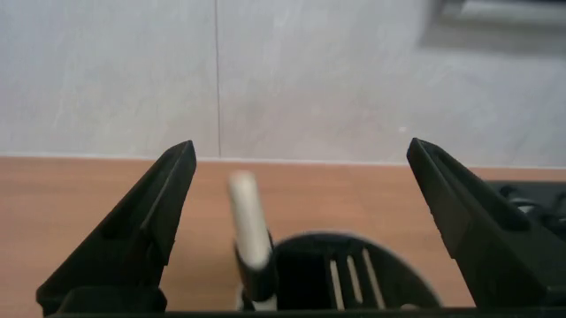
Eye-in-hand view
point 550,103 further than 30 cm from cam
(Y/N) Y
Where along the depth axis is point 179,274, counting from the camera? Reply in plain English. 41.8 cm from the camera.
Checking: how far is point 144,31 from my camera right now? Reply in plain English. About 57.5 cm from the camera.
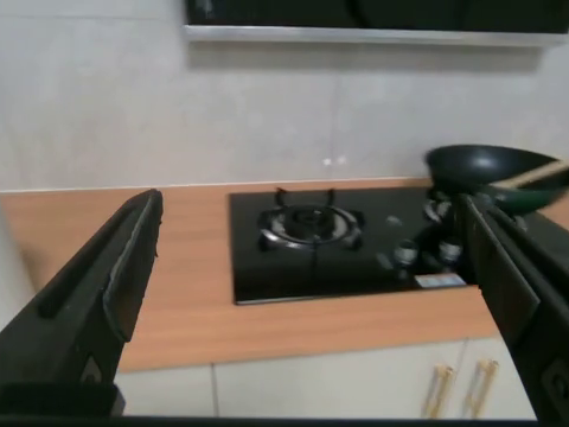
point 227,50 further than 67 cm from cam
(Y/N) Y
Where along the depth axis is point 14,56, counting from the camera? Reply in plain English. 83.9 cm from the camera.
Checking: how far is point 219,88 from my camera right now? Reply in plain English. About 93.3 cm from the camera.
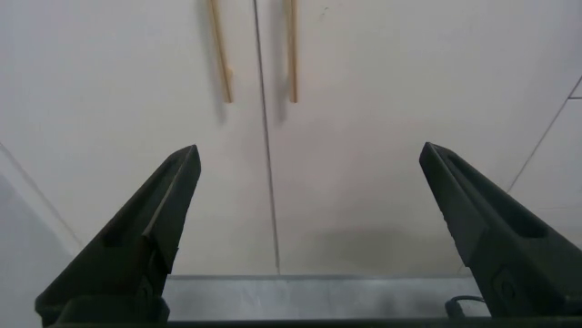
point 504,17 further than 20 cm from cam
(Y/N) Y
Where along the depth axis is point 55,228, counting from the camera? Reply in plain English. 60.4 cm from the camera.
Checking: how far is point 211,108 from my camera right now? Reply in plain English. About 39.4 cm from the camera.
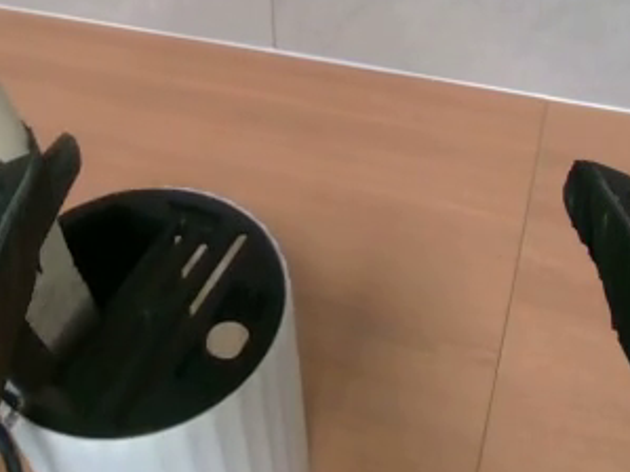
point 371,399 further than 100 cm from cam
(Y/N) N
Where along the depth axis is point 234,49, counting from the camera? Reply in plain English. 84.2 cm from the camera.
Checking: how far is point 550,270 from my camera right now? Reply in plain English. About 62.1 cm from the camera.
